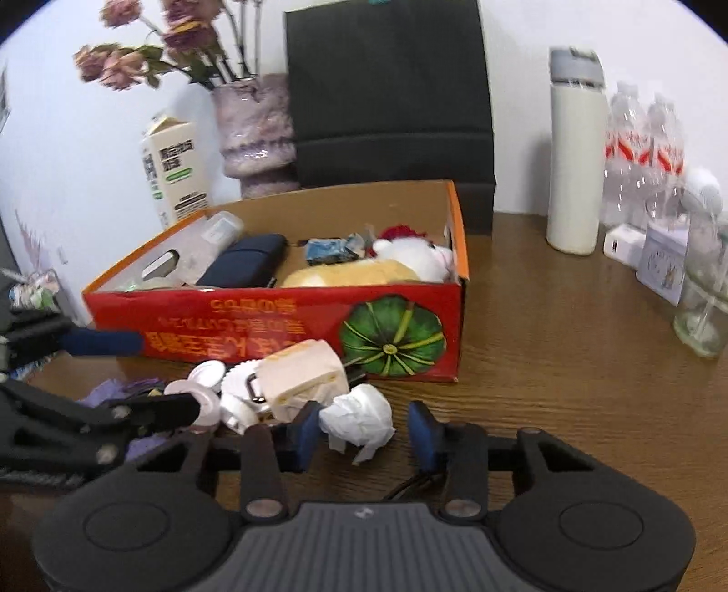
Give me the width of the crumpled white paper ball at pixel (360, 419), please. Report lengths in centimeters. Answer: Side to side, the width of the crumpled white paper ball at pixel (360, 419) is about 3.5 cm.
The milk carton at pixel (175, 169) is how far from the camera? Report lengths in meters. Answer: The depth of the milk carton at pixel (175, 169) is 0.378 m.
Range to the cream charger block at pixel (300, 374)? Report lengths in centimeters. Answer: The estimated depth of the cream charger block at pixel (300, 374) from the camera is 16.4 cm.
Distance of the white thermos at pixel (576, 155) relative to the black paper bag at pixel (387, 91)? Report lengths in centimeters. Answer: The white thermos at pixel (576, 155) lies at a distance from the black paper bag at pixel (387, 91) of about 22.1 cm.
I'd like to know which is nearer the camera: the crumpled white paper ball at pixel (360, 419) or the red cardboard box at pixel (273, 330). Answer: Measured from the camera, the closer of the crumpled white paper ball at pixel (360, 419) and the red cardboard box at pixel (273, 330) is the crumpled white paper ball.
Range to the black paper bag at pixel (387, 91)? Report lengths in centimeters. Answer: The black paper bag at pixel (387, 91) has a depth from the camera of 32.4 cm.
